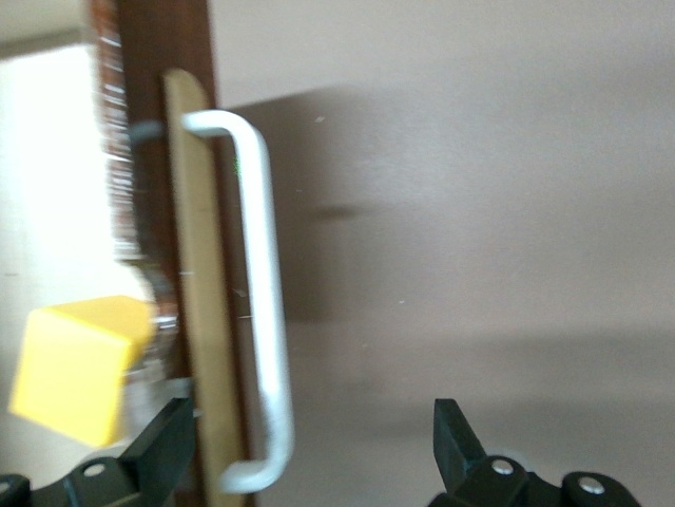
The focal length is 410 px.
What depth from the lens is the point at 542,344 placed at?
27.9 centimetres

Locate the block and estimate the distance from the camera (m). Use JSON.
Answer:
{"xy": [78, 363], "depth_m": 0.172}

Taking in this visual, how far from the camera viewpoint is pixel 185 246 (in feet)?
0.57

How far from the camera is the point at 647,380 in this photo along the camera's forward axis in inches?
10.40

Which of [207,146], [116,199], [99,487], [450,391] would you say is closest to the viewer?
[99,487]

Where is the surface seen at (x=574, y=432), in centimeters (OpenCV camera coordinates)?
(16.0, 11.9, 27.7)

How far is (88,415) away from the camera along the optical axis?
172 mm

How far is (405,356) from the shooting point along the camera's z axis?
0.30 metres

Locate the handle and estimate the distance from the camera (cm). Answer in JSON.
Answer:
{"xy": [257, 295], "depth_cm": 17.6}

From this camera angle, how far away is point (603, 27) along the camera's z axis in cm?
26.2

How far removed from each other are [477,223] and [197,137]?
19.3cm

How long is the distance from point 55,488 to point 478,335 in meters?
0.25

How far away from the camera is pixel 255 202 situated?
176mm

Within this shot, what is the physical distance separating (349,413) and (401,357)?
61 millimetres

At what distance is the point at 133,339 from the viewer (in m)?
0.17

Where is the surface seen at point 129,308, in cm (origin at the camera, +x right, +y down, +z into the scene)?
(-10.5, 2.5, 20.1)

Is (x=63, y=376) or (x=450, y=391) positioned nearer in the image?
(x=63, y=376)

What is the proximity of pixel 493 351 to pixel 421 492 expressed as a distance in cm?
12.2

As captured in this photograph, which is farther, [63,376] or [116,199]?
[63,376]
